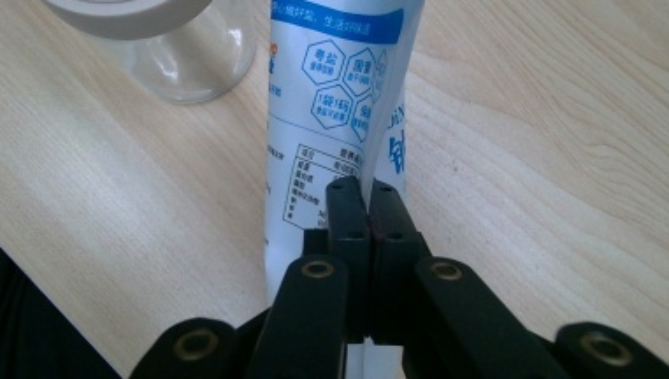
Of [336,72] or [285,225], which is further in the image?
[285,225]

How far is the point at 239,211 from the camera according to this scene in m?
0.213

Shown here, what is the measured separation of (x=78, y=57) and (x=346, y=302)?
0.767ft

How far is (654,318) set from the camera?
22.4cm

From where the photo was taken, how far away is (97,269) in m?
0.204

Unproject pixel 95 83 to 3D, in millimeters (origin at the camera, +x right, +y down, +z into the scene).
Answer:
(-137, -61, 215)

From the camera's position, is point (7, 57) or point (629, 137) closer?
point (7, 57)

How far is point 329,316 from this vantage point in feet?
0.197

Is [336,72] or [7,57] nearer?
[336,72]

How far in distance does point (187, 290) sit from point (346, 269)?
16.2 centimetres

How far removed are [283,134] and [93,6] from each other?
7.7cm

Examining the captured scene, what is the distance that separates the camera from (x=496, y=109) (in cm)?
23.2

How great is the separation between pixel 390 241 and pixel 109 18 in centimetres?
12.4

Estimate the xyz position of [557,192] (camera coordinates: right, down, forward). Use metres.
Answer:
(0.132, 0.002, 0.229)

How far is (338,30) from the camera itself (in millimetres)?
114

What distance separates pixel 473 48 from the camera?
0.235 m

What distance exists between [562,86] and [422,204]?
0.115m

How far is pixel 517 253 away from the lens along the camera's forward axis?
8.77 inches

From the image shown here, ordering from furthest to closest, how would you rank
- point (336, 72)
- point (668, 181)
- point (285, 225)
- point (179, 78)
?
point (668, 181) → point (179, 78) → point (285, 225) → point (336, 72)

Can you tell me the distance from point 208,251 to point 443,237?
0.437 feet

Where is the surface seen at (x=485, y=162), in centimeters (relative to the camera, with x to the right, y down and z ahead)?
(8.9, -1.6, 22.7)

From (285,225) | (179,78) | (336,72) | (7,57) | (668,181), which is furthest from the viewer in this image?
(668,181)

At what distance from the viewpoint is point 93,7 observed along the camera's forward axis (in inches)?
5.04
